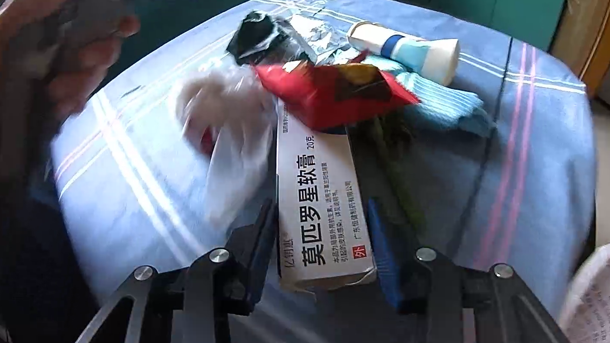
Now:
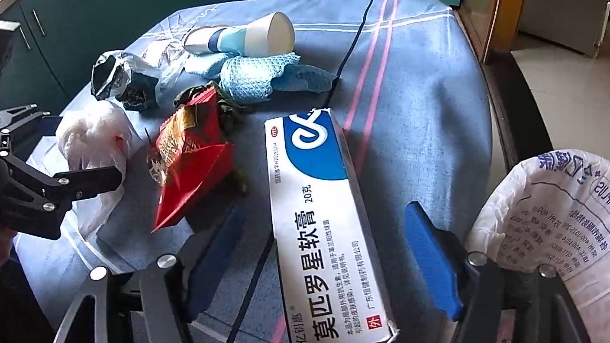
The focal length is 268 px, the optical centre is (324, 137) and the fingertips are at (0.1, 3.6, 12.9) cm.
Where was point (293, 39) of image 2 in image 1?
[455, 69]
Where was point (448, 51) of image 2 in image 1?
[579, 129]
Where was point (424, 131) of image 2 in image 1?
[558, 204]
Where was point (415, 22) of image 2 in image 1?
[554, 89]
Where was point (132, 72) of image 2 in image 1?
[298, 49]
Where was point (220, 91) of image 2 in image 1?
[402, 109]
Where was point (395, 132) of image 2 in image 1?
[538, 199]
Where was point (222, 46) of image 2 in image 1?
[398, 56]
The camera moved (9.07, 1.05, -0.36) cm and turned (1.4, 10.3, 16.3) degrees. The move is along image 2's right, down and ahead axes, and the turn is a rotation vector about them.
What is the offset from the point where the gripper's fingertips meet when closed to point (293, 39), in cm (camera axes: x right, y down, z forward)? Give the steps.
Same point in image 1: (455, 69)
Lens distortion: too large to triangulate
Depth ≈ 24.5 cm
Right of the camera ≈ -2.9 cm
Down from the camera ≈ -9.5 cm
Offset = (right, down, depth) - fingertips = (-2.9, -9.5, 24.5) - (0.1, 3.6, 12.9) = (-3.0, -13.1, 11.6) cm
Would the fingertips close on that exact spot? no
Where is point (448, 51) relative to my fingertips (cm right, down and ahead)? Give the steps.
Same point in image 1: (579, 129)
Lens distortion: too large to triangulate
Depth ≈ 21.6 cm
Right of the camera ≈ 11.3 cm
Down from the camera ≈ -7.9 cm
Offset = (right, down, depth) - fingertips = (11.3, -7.9, 21.6) - (0.1, 3.6, 12.9) = (11.2, -11.5, 8.7) cm
Would the fingertips close on that exact spot? no
